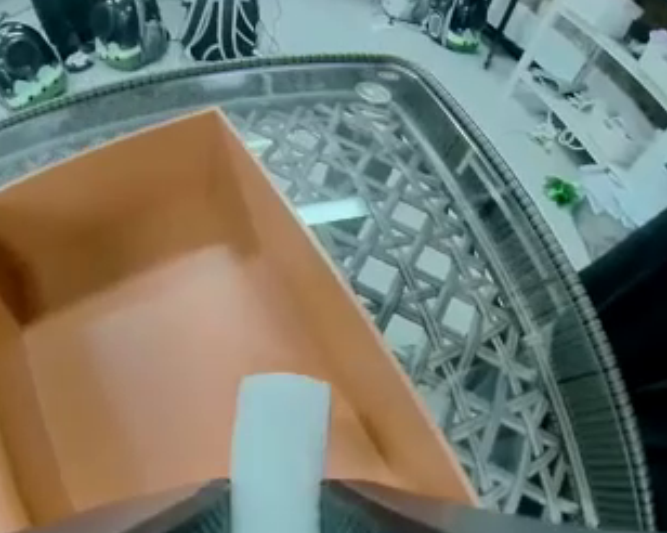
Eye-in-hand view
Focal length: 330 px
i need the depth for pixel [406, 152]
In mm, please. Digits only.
272

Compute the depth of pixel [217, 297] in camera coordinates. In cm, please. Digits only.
15.5

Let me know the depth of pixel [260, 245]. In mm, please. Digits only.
166

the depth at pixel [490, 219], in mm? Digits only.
252

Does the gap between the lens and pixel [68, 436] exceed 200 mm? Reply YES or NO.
NO

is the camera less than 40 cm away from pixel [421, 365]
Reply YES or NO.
YES

